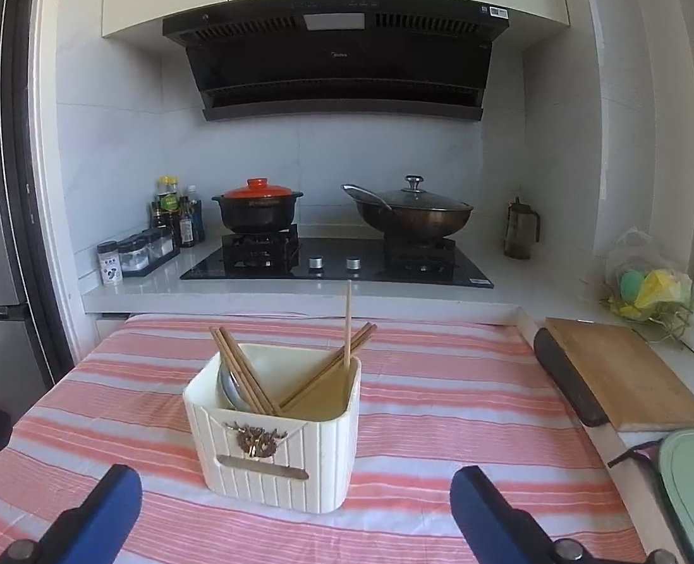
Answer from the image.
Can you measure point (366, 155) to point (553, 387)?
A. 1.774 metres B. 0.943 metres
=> B.
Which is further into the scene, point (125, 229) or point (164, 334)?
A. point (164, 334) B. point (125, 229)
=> B.
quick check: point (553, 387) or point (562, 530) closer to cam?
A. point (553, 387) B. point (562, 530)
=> B.
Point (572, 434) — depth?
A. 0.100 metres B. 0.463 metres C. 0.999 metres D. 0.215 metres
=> B.
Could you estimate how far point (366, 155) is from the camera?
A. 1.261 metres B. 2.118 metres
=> A.
